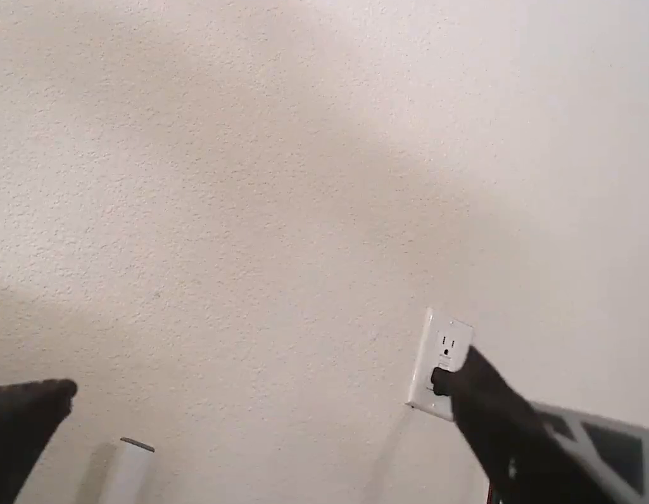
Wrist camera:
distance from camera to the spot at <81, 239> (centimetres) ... 54
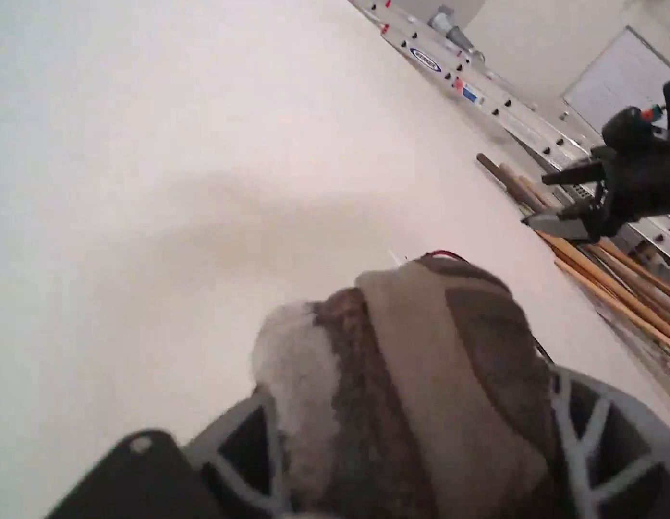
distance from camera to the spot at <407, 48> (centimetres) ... 224
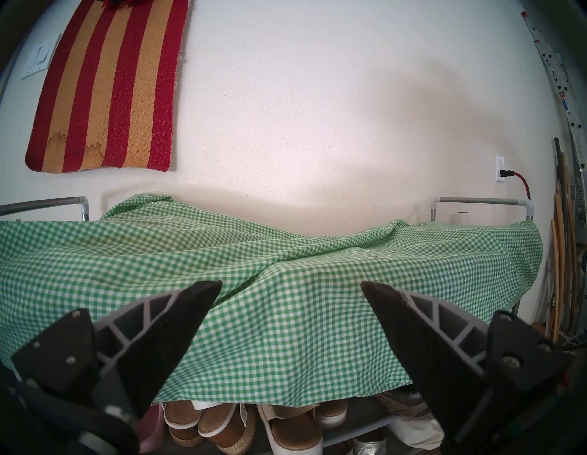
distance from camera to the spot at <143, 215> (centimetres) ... 31
